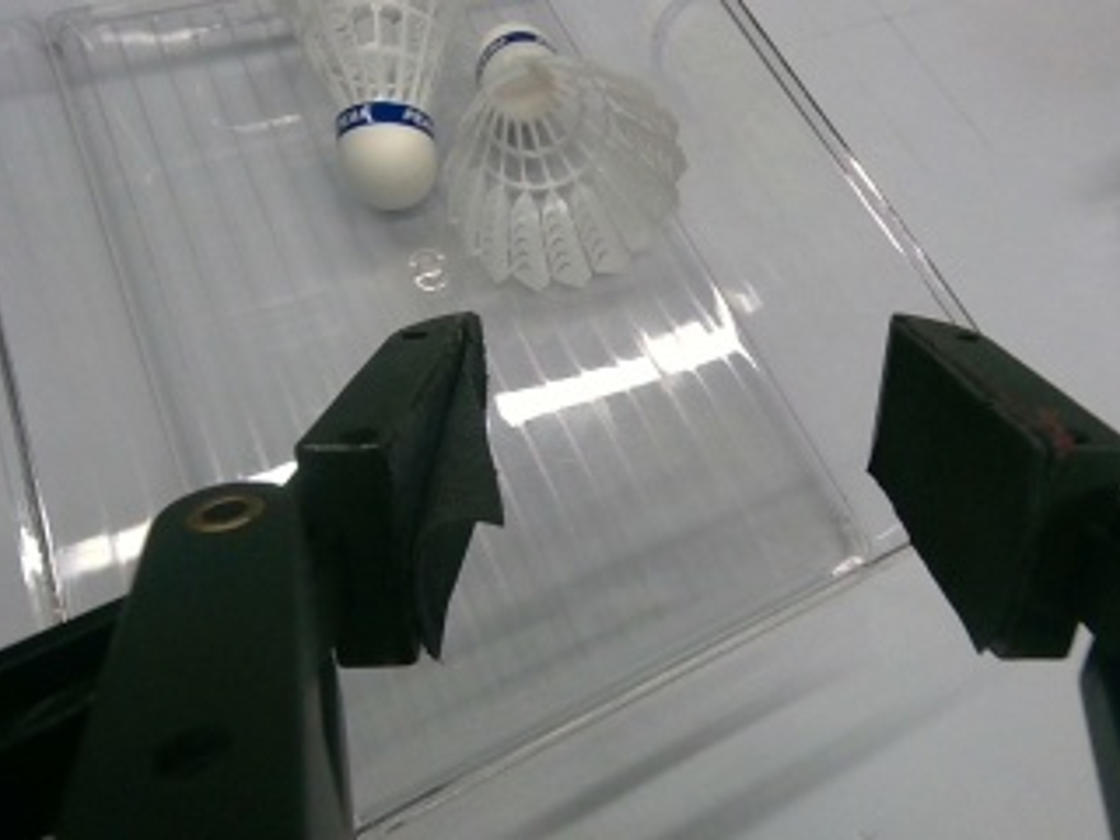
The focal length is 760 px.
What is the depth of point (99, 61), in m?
0.227
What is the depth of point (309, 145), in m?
0.227
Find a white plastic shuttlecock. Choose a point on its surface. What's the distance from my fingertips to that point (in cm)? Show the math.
Where the fingertips would meet: pixel (678, 388), depth ≈ 10.8 cm
White plastic shuttlecock: pixel (565, 166), depth ≈ 22.5 cm
Ahead = object depth - fingertip depth = 22.5 - 10.8 = 11.7 cm
Right of the fingertips ≈ -2.8 cm
Down from the fingertips ≈ -7.1 cm
Straight-line distance = √(ahead² + right² + down²) = √(11.7² + (-2.8)² + (-7.1)²) = 14.0 cm
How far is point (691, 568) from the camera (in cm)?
19.4
